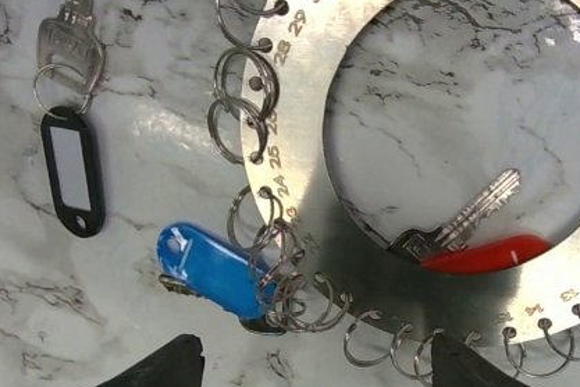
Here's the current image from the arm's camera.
Query: With 12 o'clock as straight ahead, which is closer to the direction of the red-tagged key @ [497, 256] for a viewer at the camera looking where it looks: 3 o'clock or 9 o'clock?
Result: 3 o'clock
Query: Counting pixel columns from the left edge, does the stiff silver key @ [417, 244] come before the middle column?
Result: no
Query: If a sideways scanning beam hits the blue-tagged key @ [200, 265] after the stiff silver key @ [417, 244], is it travelling toward the left or right?
Result: left
Query: From the camera's view, is it untrue that the red-tagged key @ [497, 256] is not to the right of the blue-tagged key @ [200, 265]?
Result: yes
